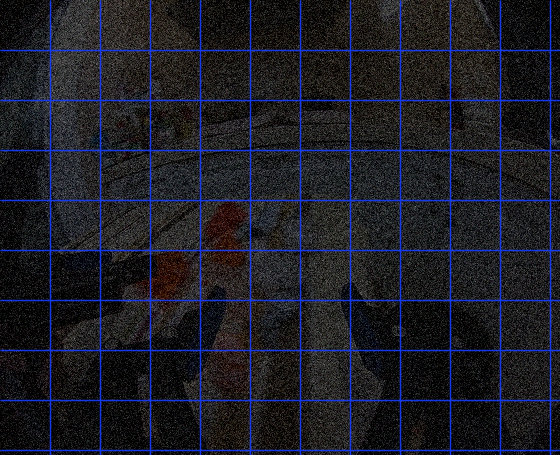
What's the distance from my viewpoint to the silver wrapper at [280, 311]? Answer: 16.8 centimetres.
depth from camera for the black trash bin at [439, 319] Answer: It's about 34.5 centimetres away.
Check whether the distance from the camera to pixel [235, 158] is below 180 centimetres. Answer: Yes.
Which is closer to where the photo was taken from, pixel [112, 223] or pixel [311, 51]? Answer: Pixel [112, 223], it seems.
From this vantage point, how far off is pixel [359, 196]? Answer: It's roughly 80.5 centimetres from the lens.
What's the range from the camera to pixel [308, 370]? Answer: The camera is 13.1 centimetres from pixel [308, 370].
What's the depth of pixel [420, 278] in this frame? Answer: Roughly 55.6 centimetres.
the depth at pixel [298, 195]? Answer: Around 51.3 centimetres.
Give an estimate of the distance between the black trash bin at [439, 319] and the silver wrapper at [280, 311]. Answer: That's roughly 39.9 centimetres.
